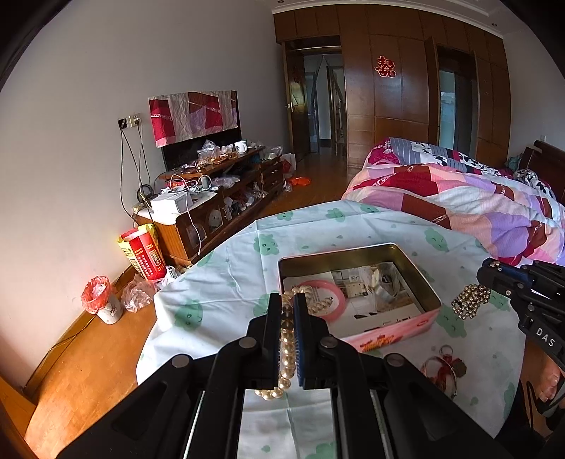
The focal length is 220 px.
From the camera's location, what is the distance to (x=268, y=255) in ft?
1.30

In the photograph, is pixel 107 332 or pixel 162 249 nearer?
pixel 107 332

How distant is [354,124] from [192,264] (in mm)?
2807

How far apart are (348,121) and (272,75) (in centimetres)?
126.9

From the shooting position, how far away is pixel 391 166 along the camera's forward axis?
0.96 metres

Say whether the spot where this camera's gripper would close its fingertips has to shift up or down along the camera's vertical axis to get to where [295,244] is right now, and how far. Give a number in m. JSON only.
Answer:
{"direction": "up", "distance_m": 0.032}

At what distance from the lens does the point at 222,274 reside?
1.169 feet

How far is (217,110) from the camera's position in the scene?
1.51 metres

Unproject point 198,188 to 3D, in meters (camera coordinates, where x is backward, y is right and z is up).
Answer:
(-1.272, -0.547, 0.351)

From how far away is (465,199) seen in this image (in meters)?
0.60

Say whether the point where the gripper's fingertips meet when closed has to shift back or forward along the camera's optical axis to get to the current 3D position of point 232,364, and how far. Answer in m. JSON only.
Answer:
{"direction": "back", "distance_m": 0.068}

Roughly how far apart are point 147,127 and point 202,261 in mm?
1366

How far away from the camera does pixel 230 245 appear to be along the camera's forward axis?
0.43m

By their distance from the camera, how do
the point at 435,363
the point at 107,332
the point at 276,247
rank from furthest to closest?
1. the point at 107,332
2. the point at 276,247
3. the point at 435,363

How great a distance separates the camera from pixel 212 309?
292mm

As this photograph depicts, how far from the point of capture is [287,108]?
9.284 ft

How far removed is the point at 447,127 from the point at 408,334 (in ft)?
13.19

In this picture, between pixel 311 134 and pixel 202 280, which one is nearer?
pixel 202 280

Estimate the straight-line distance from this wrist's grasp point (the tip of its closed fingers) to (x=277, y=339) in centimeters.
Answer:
5.2

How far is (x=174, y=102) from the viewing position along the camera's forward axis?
110.3 cm

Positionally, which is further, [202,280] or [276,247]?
[276,247]

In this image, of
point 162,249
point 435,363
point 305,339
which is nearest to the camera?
point 305,339

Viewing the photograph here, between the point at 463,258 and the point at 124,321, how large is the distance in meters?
1.50

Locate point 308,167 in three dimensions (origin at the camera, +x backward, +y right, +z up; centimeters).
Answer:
(-321.9, 35.9, 118.1)

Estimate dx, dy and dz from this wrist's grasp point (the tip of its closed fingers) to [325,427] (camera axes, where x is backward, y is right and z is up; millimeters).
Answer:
(-23, 40, -146)

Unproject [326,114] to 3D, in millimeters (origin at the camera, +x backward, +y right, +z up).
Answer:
(-4241, 940, 2915)

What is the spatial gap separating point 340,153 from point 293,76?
1808 millimetres
